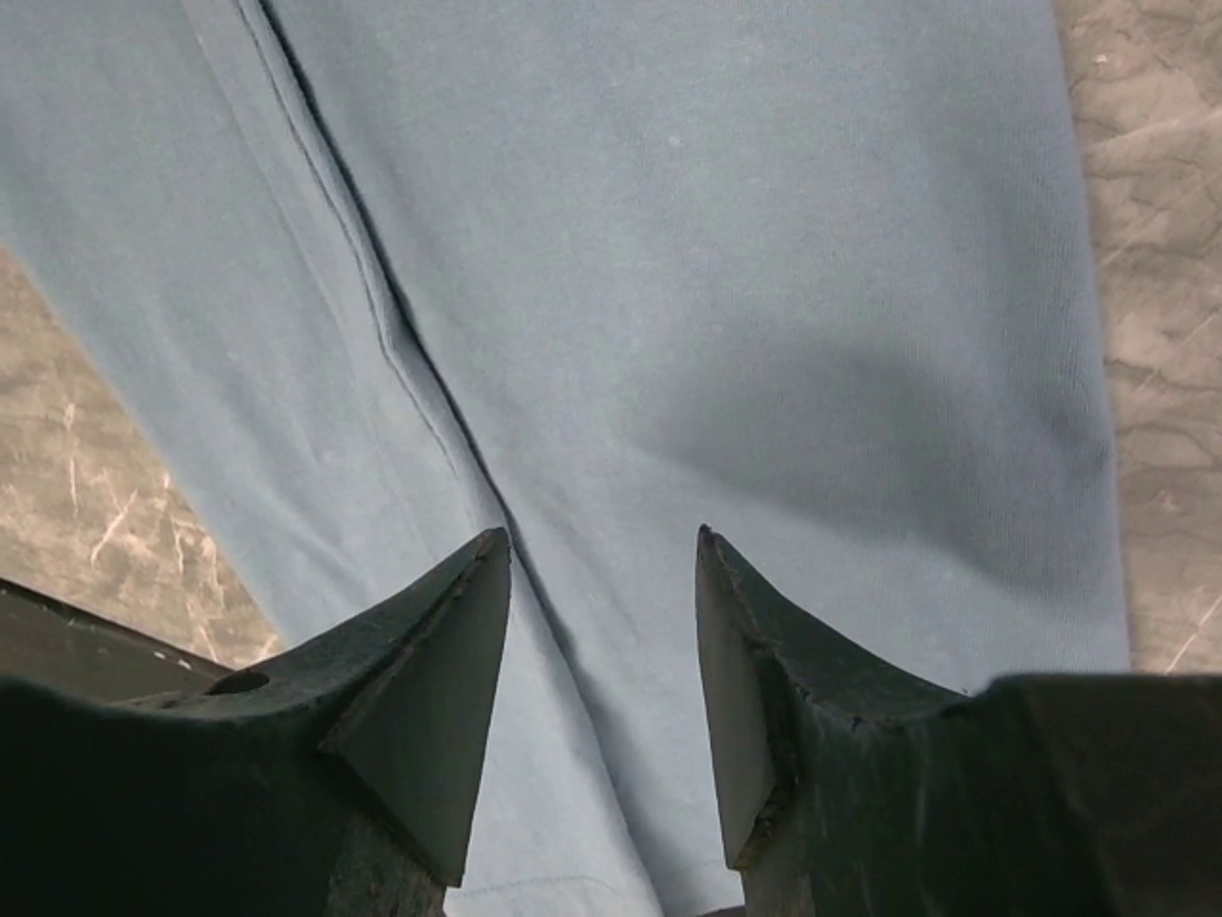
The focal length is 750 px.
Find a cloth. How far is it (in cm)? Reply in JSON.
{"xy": [596, 277], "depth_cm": 16.7}
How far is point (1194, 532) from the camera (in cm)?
15.8
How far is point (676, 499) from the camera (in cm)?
19.0
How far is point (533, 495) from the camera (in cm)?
20.2
